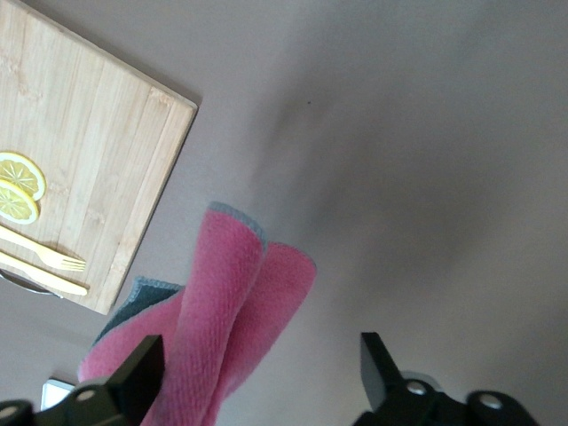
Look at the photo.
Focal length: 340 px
> Tell me how to nudge the arm so it's aiming right at the cloth @ (219, 323).
Aligning the claw with the cloth @ (219, 323) in the gripper frame takes 0.8 inches to the left and 0.4 inches up.
